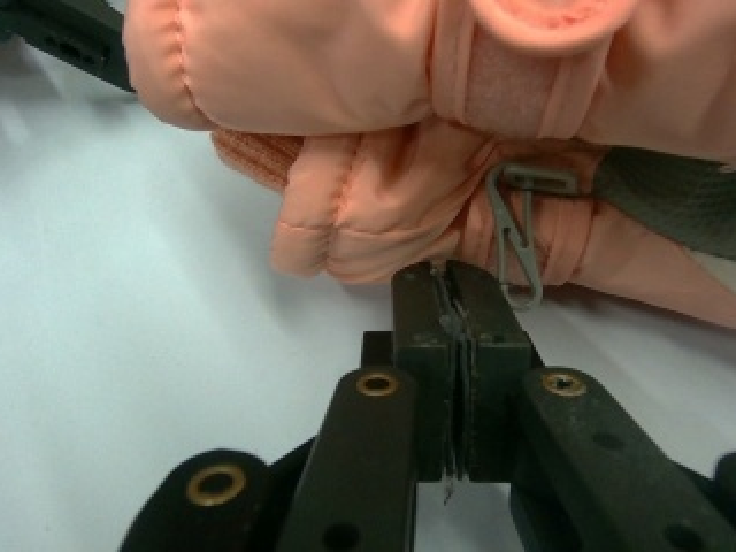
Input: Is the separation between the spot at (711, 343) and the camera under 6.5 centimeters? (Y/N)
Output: N.
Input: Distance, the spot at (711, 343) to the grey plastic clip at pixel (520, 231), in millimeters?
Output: 54 millimeters.
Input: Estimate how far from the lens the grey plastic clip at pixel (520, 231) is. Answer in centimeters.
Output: 11.3 centimeters.
